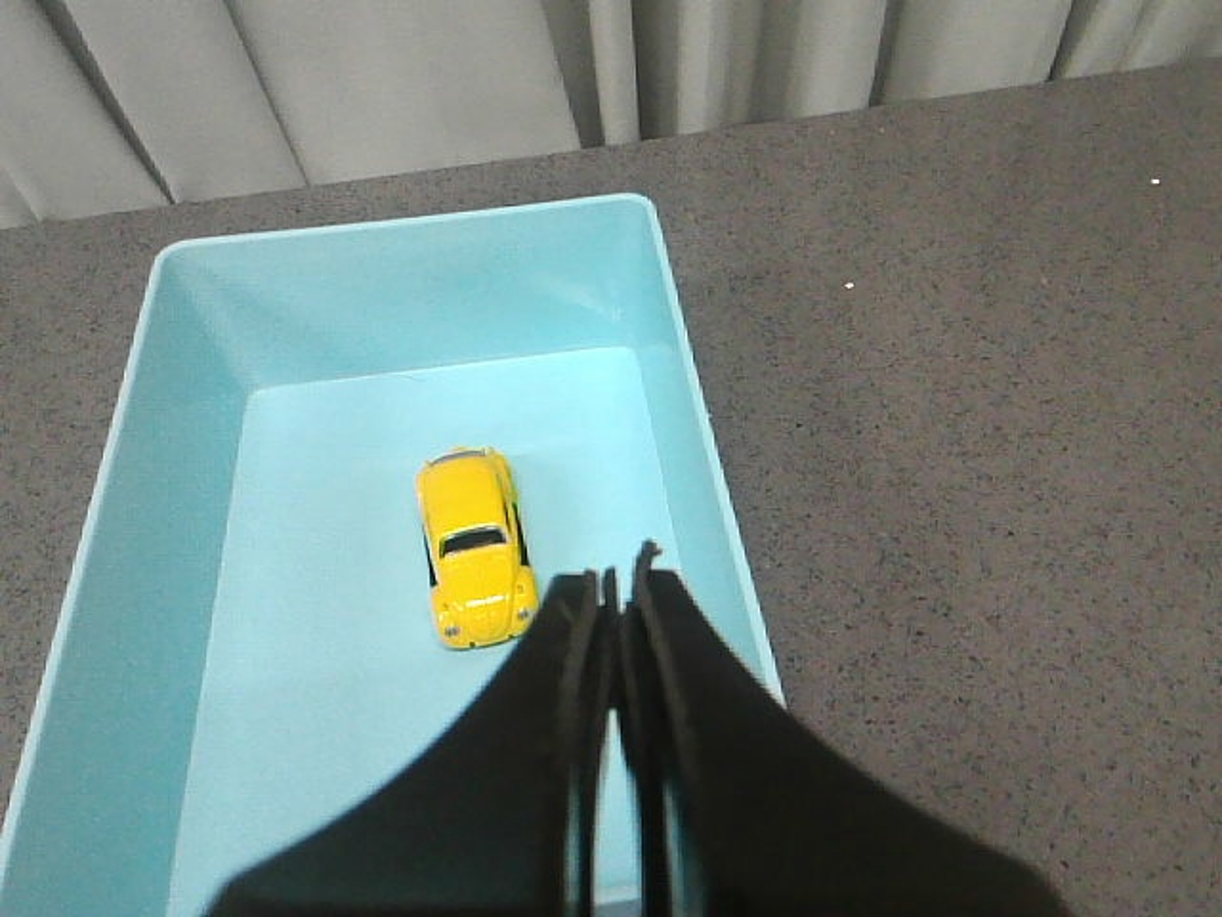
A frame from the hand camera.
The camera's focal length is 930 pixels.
> How wide does the yellow beetle measure? [cm] A rough figure will do.
4 centimetres
> How far are the blue box at (249, 667) and the yellow beetle at (482, 577) from each other? [cm] A rough figure will do.
11 centimetres
> If you measured the yellow beetle with a tape, what would you get along its longest side? [cm] A rough figure will do.
9 centimetres
